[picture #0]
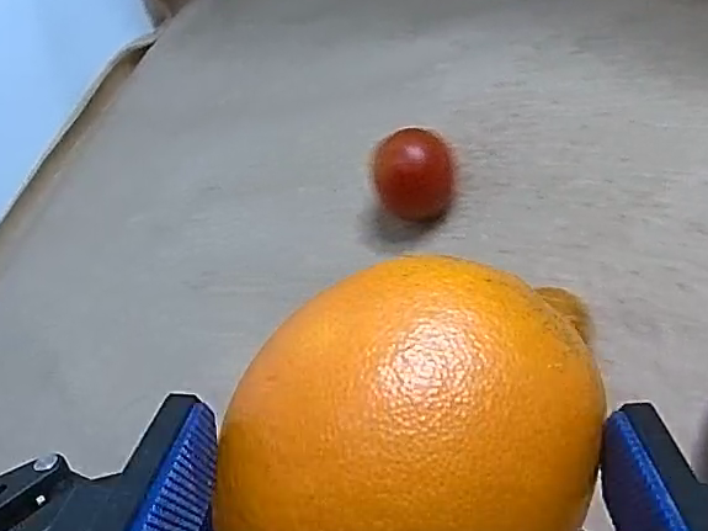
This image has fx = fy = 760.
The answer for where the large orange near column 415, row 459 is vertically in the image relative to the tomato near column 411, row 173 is down.
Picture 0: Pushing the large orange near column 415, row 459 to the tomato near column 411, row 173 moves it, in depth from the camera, farther
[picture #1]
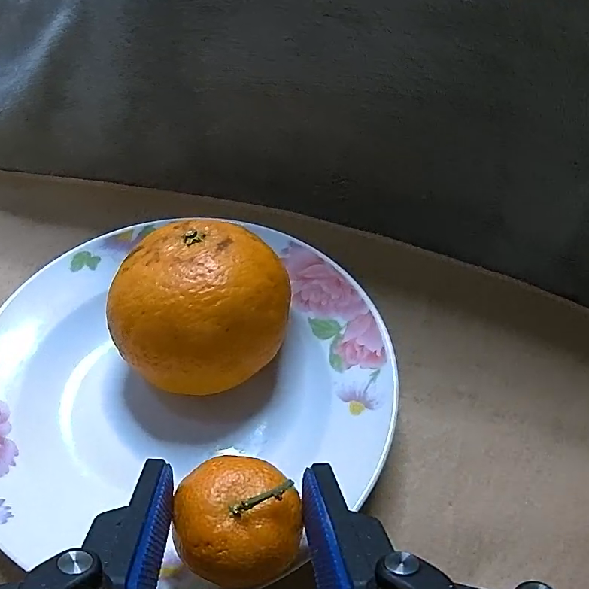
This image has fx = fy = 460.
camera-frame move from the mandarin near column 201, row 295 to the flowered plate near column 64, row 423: 6.2 centimeters left, 4.9 centimeters down and 3.3 centimeters forward
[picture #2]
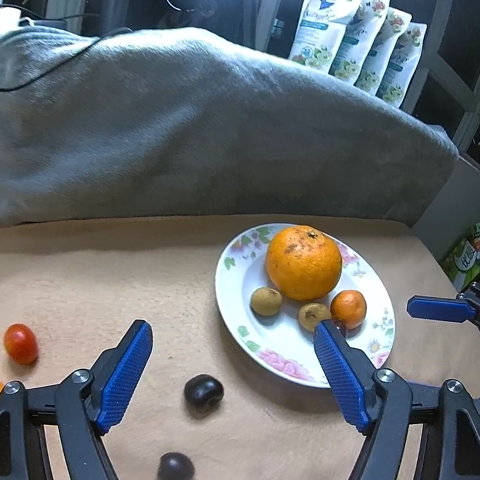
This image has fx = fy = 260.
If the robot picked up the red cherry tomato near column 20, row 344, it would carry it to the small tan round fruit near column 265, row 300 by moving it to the right in the frame.
